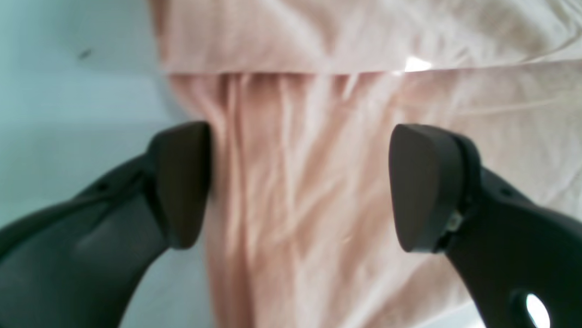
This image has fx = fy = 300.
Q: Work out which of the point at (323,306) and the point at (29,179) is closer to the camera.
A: the point at (29,179)
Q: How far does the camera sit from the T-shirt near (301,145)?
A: 13.3 cm
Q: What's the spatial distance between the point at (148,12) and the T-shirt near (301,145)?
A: 8.0 cm
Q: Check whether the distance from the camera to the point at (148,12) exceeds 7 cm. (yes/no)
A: yes
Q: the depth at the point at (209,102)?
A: 12.2 cm
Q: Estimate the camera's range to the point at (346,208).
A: 13.6 cm
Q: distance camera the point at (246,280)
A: 12.1 cm
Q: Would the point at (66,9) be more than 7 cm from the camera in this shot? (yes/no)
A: yes
